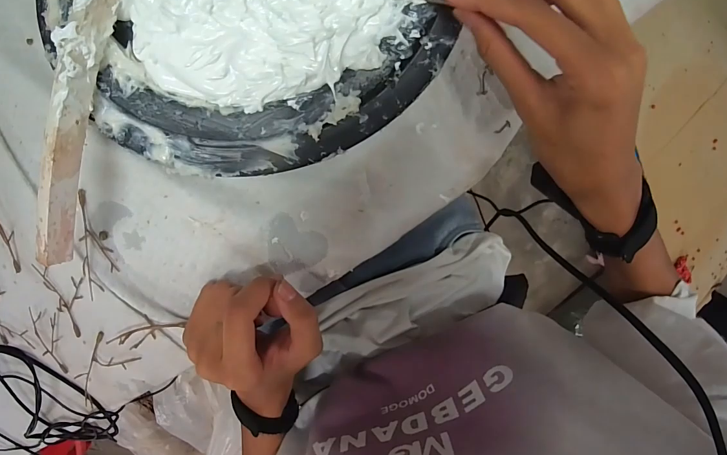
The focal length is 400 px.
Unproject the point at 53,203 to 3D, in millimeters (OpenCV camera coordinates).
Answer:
(-172, -10, 173)

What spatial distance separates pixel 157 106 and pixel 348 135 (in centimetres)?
11.3

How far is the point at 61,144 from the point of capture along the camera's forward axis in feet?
0.548

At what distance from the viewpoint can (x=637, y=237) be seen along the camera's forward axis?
21.7 cm

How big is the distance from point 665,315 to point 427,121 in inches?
9.32

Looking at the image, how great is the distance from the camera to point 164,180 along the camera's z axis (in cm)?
24.9

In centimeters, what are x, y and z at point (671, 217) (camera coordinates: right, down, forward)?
(63.9, -0.5, 64.2)

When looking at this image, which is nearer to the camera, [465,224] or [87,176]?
[87,176]

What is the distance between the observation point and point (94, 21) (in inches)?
6.15

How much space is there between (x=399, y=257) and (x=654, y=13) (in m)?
0.625

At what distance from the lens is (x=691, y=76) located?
0.535 metres

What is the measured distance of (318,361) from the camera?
40.4cm

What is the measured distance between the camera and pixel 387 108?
222 mm

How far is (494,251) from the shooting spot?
0.446 m

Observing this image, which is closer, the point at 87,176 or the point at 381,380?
the point at 87,176

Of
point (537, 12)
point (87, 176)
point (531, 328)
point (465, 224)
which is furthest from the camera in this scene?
point (465, 224)

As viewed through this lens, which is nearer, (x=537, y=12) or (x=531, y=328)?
(x=537, y=12)

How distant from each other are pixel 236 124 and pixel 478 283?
0.299 metres

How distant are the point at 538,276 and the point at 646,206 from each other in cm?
116.3

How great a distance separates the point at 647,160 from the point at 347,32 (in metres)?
0.650

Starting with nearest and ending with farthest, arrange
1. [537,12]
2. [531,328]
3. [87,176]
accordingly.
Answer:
1. [537,12]
2. [87,176]
3. [531,328]

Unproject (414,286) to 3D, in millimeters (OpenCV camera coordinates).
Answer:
(51, 59, 397)

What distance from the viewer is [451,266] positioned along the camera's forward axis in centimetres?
39.4
